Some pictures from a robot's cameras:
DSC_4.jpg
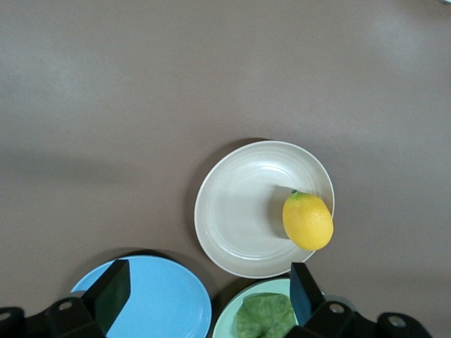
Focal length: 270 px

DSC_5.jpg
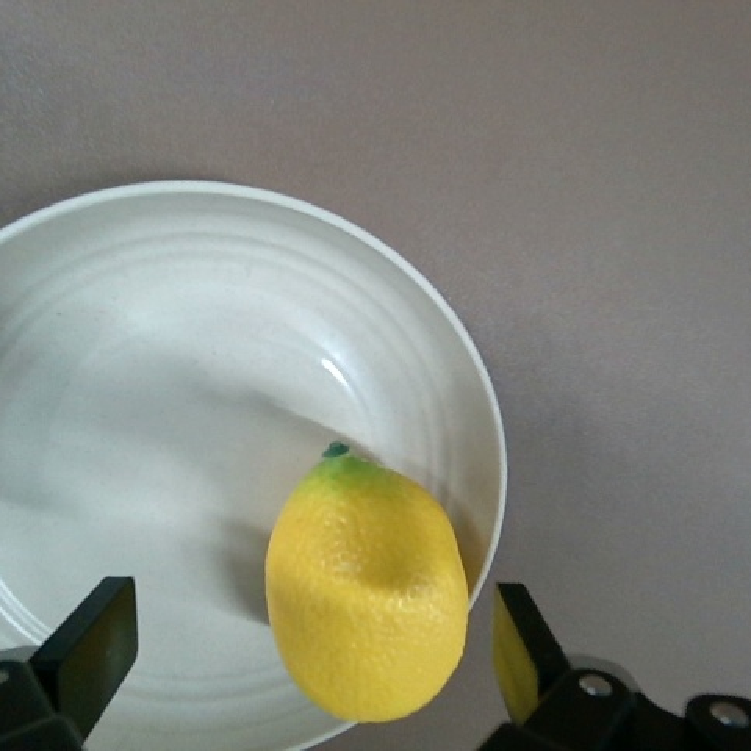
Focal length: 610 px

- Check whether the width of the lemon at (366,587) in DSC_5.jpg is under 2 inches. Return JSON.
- {"estimate": false}
